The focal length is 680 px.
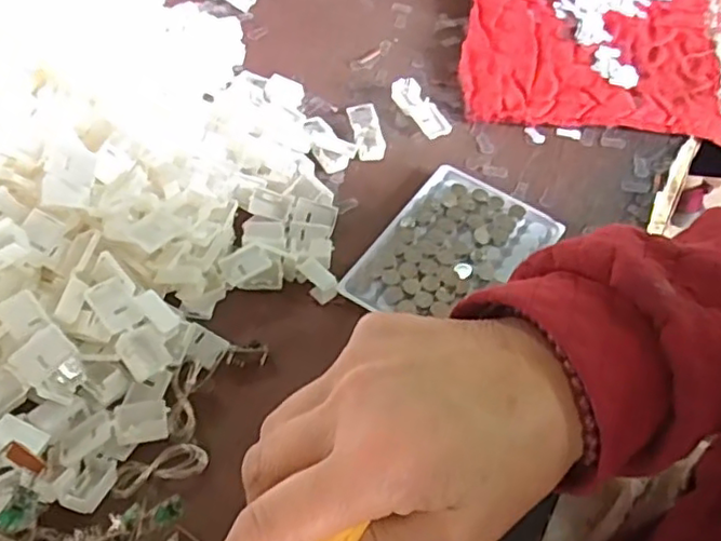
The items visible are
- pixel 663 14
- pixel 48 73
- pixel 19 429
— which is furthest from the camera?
pixel 663 14

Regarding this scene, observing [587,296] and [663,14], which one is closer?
[587,296]

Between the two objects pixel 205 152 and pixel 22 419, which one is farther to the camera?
pixel 205 152

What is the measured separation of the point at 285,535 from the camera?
0.198 metres

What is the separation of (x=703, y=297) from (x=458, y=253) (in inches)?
7.77

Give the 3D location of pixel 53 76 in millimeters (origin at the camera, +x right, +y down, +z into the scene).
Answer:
(-182, -115, 402)

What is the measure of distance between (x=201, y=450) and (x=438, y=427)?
185 mm

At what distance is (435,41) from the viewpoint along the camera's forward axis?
55.8 cm

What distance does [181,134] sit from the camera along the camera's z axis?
0.412 m

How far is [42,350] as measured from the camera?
13.30 inches

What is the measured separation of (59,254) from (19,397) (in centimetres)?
8.1

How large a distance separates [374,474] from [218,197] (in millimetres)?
258

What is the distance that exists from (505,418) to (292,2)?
48.6 cm

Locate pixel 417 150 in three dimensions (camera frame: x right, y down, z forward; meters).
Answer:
(0.041, -0.086, 0.488)

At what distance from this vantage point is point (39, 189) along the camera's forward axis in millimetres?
364

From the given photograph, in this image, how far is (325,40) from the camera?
555mm

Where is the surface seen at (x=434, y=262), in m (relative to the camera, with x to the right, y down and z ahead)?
(0.045, -0.005, 0.416)

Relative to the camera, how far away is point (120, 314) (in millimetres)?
355

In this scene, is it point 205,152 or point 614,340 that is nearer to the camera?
point 614,340

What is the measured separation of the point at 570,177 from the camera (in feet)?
1.566

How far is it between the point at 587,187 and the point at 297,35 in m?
0.268

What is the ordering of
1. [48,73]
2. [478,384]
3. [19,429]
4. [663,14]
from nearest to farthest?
[478,384] → [19,429] → [48,73] → [663,14]

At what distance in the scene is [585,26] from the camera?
0.560m
